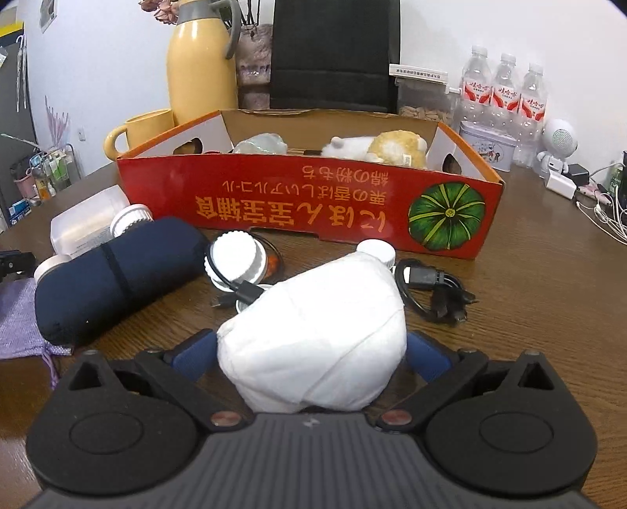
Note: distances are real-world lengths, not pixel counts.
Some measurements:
Question: How much is the distance from the point at (517,72) to the point at (254,214)?
Answer: 588 mm

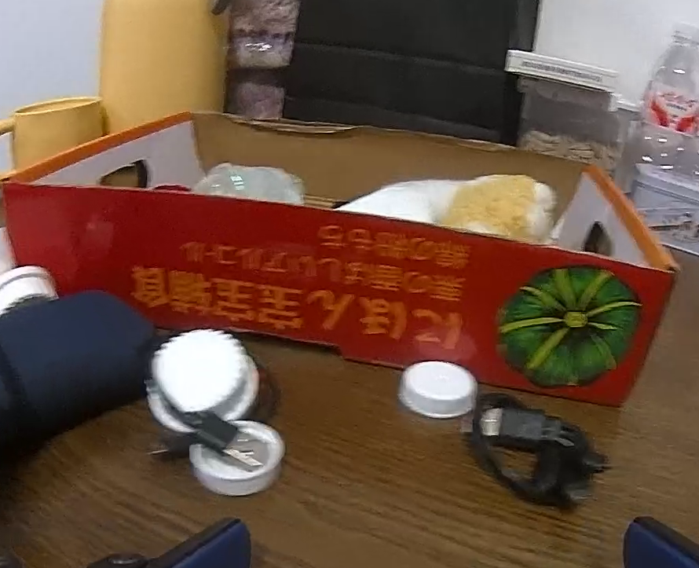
Question: How much is the distance from the point at (636,275) to the point at (611,287)?
Answer: 12 mm

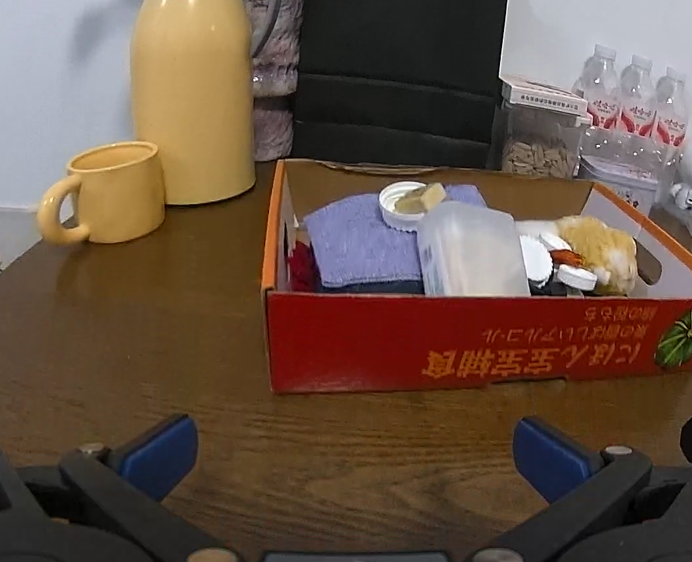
Question: How much is the distance from the point at (303,8) to the point at (229,344)?
Answer: 462 mm

